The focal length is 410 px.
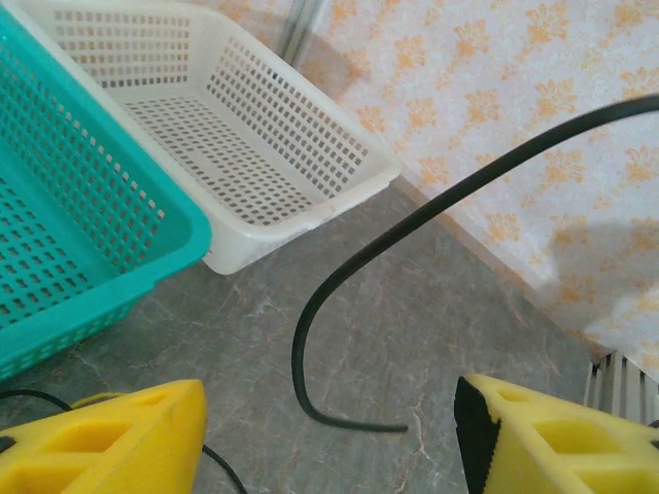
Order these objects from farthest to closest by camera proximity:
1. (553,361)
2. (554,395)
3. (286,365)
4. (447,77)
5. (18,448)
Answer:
(447,77)
(553,361)
(554,395)
(286,365)
(18,448)

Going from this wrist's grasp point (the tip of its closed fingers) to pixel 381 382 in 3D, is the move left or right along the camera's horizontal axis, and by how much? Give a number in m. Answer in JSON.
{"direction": "right", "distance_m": 0.053}

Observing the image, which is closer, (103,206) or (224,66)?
(103,206)

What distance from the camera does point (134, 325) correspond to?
31.6 centimetres

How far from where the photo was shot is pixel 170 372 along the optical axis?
0.30 metres

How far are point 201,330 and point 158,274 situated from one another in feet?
0.39

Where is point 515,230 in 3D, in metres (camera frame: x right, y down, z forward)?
(0.298, -0.028, 0.630)

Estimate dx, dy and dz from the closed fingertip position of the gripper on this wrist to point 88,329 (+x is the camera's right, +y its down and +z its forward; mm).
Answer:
(-161, 21, 178)

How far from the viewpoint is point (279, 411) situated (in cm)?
32.1

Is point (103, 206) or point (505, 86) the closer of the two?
point (103, 206)

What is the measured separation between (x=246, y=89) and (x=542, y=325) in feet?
1.71

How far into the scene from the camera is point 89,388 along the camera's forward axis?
10.75 inches

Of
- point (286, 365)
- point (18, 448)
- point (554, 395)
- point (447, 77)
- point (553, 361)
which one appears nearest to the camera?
point (18, 448)

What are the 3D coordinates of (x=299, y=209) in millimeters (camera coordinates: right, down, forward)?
(-31, -46, 490)

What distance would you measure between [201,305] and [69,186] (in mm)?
145

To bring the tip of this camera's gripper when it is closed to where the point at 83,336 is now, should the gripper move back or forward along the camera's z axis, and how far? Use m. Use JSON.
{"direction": "forward", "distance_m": 0.185}

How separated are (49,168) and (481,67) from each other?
0.55 m

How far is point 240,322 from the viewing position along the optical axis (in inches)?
14.13

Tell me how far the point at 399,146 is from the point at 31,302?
0.57m

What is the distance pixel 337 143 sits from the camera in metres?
0.49

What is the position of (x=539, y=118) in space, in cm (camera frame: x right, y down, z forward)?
(29.8, -18.0, 55.8)

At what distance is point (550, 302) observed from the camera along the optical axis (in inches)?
25.11

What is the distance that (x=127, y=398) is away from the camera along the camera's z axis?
80 mm

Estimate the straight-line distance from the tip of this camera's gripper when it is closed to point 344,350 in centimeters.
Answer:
30.2

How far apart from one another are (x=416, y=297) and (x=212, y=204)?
290 mm

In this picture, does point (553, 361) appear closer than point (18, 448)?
No

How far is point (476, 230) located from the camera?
666mm
